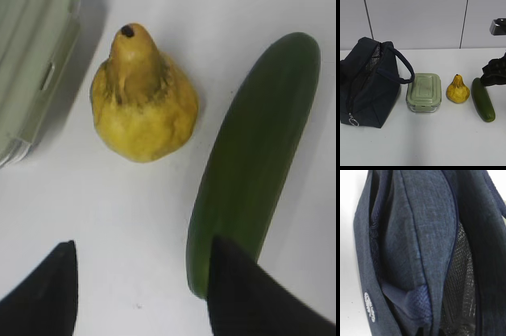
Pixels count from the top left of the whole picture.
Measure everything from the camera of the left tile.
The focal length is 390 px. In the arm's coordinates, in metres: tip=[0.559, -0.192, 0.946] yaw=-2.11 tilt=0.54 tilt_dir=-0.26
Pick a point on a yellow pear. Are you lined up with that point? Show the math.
Yellow pear: at (144, 105)
Spot straight below the gripper: (173, 235)
Gap right in the picture ≈ -0.012 m
Gap up in the picture ≈ 0.077 m
Picture right, in the arm's axes = (cos(yaw), sin(yaw)) = (cos(-2.11), sin(-2.11)) = (-0.513, -0.858)
Picture up, in the arm's axes = (-sin(yaw), cos(yaw)) = (0.858, -0.513)
Move = gap right × picture right + gap up × picture up = -0.012 × (-0.513, -0.858) + 0.077 × (0.858, -0.513) = (0.072, -0.029) m
Target = tip + move = (0.559, -0.192) + (0.072, -0.029) = (0.631, -0.221) m
Distance to move = √(0.072² + (-0.029)²) = 0.078 m
Lined up (within 0.02 m)? 0.078 ≥ 0.02, so no
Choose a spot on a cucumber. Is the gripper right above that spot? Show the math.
Cucumber: at (257, 154)
Spot straight below the gripper: (173, 235)
Gap right in the picture ≈ 0.053 m
Gap up in the picture ≈ 0.050 m
Picture right, in the arm's axes = (cos(yaw), sin(yaw)) = (cos(-2.11), sin(-2.11)) = (-0.513, -0.858)
Picture up, in the arm's axes = (-sin(yaw), cos(yaw)) = (0.858, -0.513)
Move = gap right × picture right + gap up × picture up = 0.053 × (-0.513, -0.858) + 0.050 × (0.858, -0.513) = (0.016, -0.071) m
Target = tip + move = (0.559, -0.192) + (0.016, -0.071) = (0.575, -0.263) m
Distance to move = √(0.016² + (-0.071)²) = 0.073 m
Lined up (within 0.02 m)? 0.073 ≥ 0.02, so no
